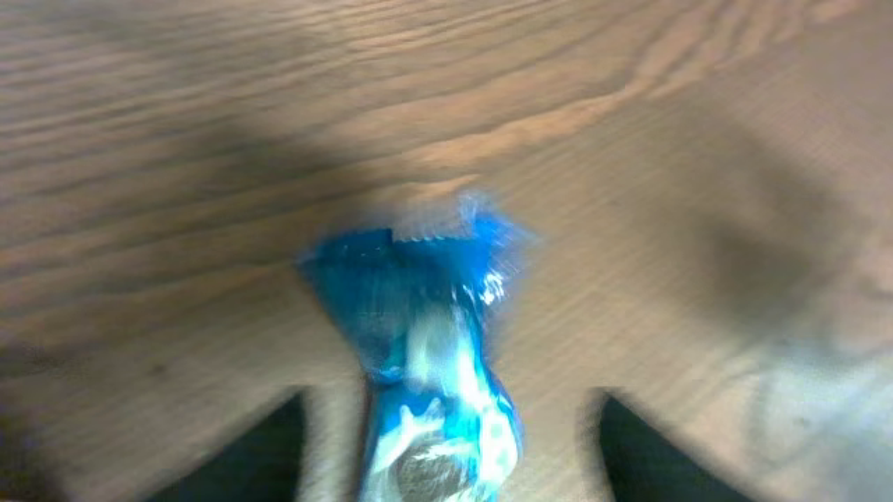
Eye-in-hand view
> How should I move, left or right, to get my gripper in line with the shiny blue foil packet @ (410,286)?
Left
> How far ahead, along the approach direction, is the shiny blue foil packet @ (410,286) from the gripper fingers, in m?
0.086 m
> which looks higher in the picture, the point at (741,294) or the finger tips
The point at (741,294)
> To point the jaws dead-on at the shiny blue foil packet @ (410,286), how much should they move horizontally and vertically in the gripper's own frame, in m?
Left: 0.015 m, down: 0.020 m
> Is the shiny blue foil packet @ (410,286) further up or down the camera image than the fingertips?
Up
